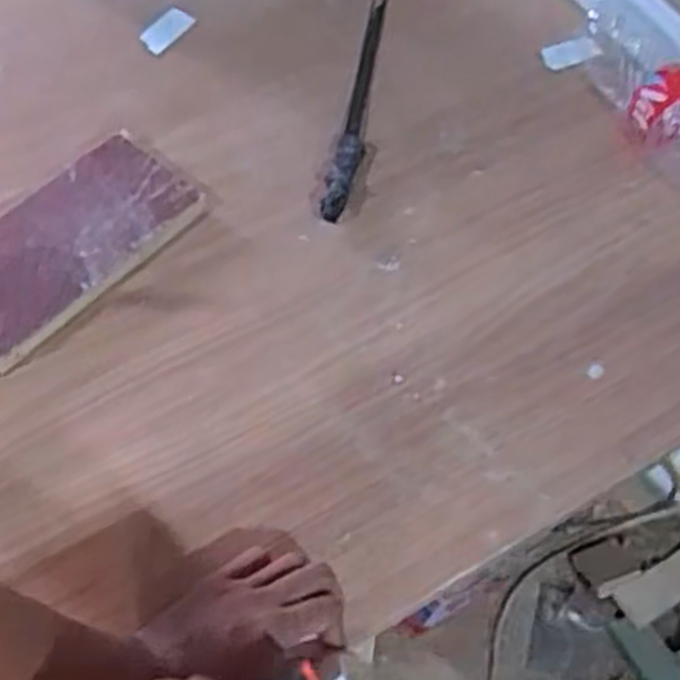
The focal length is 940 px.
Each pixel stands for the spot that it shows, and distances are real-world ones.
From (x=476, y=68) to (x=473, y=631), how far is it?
78.0 centimetres

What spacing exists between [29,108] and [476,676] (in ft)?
3.01

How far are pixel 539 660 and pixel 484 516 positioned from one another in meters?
0.79

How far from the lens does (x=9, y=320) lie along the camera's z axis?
672 mm

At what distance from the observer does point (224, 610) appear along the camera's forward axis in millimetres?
532

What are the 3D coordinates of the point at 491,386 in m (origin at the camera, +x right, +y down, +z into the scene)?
(0.110, 0.034, 0.686)

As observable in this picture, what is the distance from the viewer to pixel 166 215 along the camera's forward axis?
72.9 centimetres

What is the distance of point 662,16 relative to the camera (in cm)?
83.4

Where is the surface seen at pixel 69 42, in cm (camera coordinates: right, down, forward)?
(-23.6, -25.8, 83.7)

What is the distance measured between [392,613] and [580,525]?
83.4cm

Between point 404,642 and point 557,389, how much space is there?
2.370 feet

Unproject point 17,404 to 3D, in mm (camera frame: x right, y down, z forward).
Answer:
(-225, 45, 649)

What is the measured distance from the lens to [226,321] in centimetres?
70.2

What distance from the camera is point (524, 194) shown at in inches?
30.82

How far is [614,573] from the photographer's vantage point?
1358 millimetres

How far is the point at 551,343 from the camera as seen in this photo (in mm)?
710

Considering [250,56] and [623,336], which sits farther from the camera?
[250,56]

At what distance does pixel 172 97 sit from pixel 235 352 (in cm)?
25.9

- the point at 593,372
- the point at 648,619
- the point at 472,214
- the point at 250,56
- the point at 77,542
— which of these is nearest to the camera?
the point at 77,542

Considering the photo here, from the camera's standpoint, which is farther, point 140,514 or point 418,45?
point 418,45

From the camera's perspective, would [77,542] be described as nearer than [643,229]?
Yes

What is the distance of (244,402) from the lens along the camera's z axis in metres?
0.67

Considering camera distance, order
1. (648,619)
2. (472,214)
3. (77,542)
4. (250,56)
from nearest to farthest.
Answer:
1. (77,542)
2. (472,214)
3. (250,56)
4. (648,619)
